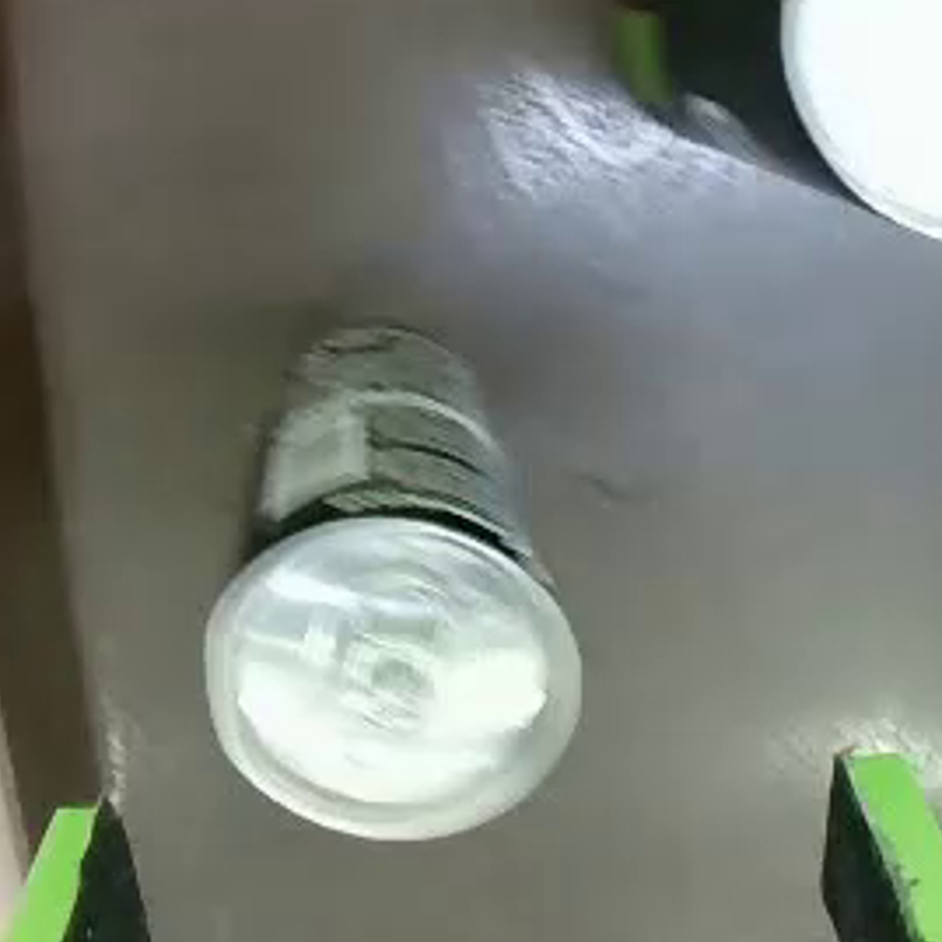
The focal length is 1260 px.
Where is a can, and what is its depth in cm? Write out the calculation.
Position in the image: (393, 663)
Edge pixels: (206, 651), (526, 536)
Size in the image = √((526 − 206)² + (651 − 536)²) = 340 px
Physical size ≈ 4.9 cm
Distance from the camera = focal length × physical size ÷ size in the image = 1260 × 4.9 ÷ 340 = 18.2 cm
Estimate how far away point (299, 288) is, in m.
0.28
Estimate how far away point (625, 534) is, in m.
0.30
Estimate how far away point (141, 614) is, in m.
0.30
